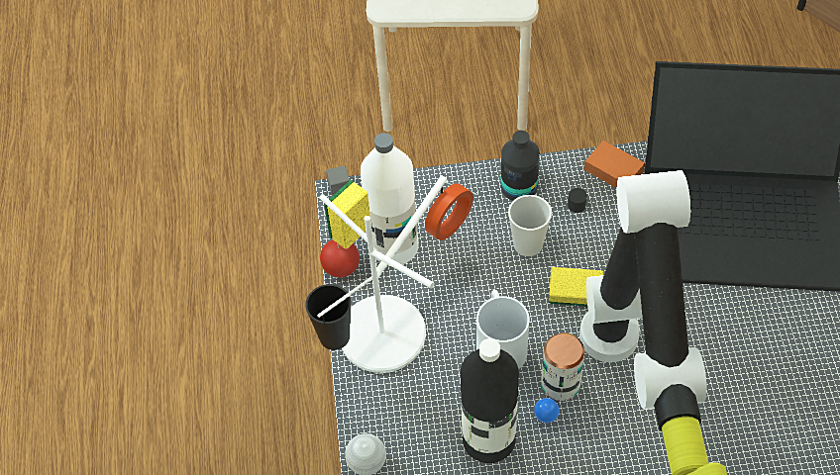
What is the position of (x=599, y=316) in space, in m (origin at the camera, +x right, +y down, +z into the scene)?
(0.290, 0.127, 2.079)

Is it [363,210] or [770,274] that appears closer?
[363,210]

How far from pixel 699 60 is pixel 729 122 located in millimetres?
1476

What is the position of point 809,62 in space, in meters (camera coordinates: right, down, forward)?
(1.131, -0.507, 3.734)

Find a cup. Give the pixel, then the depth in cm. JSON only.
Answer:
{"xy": [529, 224], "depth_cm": 232.5}

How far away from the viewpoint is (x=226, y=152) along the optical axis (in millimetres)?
3638

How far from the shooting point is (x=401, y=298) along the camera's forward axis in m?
2.27

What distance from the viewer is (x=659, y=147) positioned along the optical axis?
237.2cm

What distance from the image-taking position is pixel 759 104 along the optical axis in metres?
2.31

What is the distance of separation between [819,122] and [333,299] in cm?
94.1

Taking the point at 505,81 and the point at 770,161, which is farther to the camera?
the point at 505,81

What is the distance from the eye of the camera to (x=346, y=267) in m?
2.27

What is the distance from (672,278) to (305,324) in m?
1.73

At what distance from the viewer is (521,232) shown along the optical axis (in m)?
2.24

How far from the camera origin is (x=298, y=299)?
11.021 ft

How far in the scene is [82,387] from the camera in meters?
3.24

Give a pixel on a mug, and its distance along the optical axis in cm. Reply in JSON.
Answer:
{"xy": [504, 326], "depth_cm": 221.7}

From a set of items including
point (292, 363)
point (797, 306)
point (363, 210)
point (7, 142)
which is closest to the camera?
point (363, 210)

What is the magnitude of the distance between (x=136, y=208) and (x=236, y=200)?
27.6 cm
